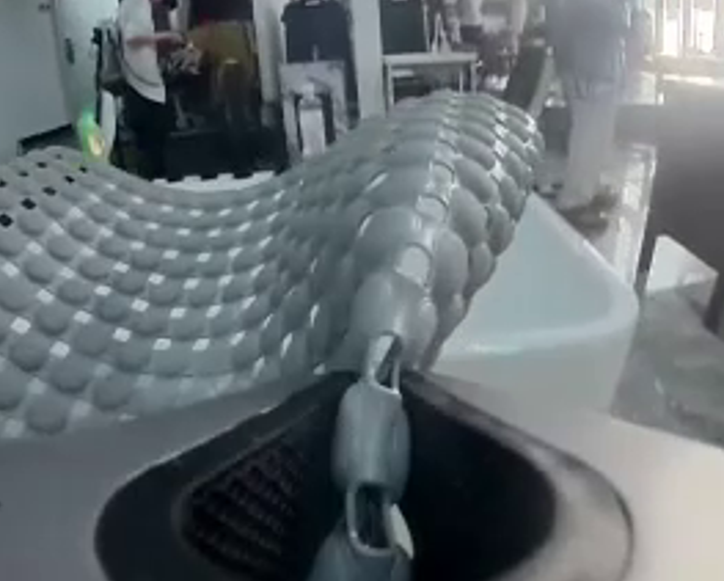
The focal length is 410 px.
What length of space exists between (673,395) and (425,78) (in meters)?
2.850

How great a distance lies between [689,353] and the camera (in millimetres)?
1083

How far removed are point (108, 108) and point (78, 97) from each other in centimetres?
291.7

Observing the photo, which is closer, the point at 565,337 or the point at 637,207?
the point at 565,337

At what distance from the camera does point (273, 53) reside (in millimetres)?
3176

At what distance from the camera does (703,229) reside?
1.098 m

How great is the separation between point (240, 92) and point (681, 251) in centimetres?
314.7

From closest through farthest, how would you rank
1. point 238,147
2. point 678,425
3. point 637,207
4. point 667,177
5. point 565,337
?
point 565,337 < point 678,425 < point 667,177 < point 637,207 < point 238,147

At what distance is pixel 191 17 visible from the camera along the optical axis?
3326 millimetres

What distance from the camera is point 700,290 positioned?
4.293ft

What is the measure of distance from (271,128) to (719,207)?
116.63 inches

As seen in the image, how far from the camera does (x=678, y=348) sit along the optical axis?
1.112m

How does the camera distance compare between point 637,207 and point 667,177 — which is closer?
point 667,177

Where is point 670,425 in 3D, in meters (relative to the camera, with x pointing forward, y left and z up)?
(0.912, -0.749, -0.379)

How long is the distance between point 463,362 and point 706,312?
125.3cm

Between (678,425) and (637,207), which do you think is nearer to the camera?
(678,425)

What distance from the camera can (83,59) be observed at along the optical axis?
3.945m

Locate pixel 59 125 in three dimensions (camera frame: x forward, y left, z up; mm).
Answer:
(3796, 3414, 1620)

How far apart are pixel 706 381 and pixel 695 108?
819 millimetres

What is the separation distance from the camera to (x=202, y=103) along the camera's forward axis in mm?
3065

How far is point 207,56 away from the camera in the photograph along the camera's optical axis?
281.9cm

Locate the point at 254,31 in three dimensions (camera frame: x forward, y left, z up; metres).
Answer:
(2.911, 0.931, 2.080)

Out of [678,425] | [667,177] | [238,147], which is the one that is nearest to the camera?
[678,425]
